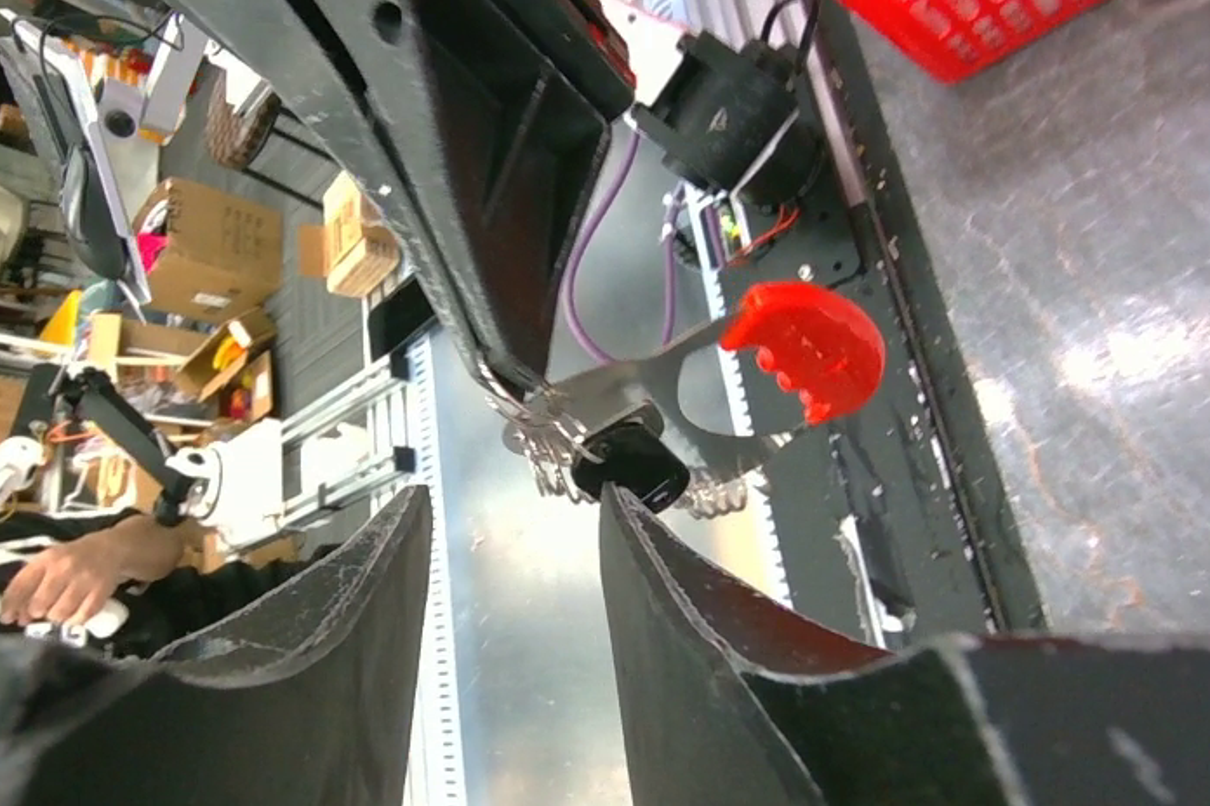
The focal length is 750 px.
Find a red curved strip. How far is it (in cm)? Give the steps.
Location: (811, 343)
Edge pixels: (747, 289), (872, 398)
Size in the image = √((872 − 747)² + (398 − 289)²) = 166 px
Real size ≈ 3.8 cm
Distance = focal length × real size / size in the image = 750 × 3.8 / 166 = 17.2 cm
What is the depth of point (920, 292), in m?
0.47
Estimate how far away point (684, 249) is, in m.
0.61
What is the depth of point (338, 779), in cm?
7.1
